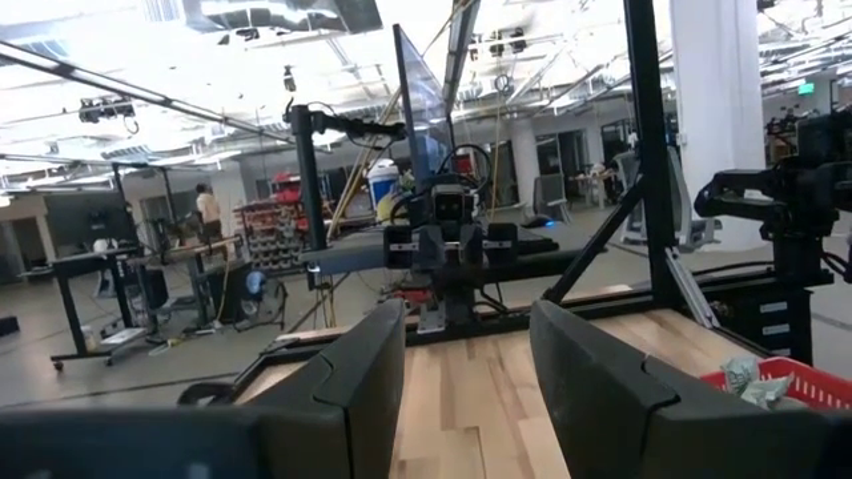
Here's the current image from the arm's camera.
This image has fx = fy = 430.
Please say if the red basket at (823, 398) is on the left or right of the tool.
right

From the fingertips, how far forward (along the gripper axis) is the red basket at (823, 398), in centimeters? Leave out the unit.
16.7

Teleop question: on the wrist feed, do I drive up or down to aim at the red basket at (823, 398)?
down

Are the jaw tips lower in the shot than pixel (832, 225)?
yes

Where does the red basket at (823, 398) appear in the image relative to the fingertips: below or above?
below

